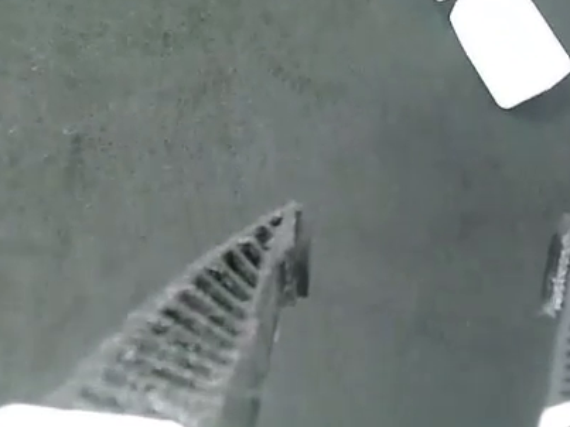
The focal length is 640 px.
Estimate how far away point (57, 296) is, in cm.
22.6
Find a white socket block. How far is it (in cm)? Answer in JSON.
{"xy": [511, 41], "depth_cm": 26.9}
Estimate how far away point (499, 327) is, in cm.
25.1
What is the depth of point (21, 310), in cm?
22.4
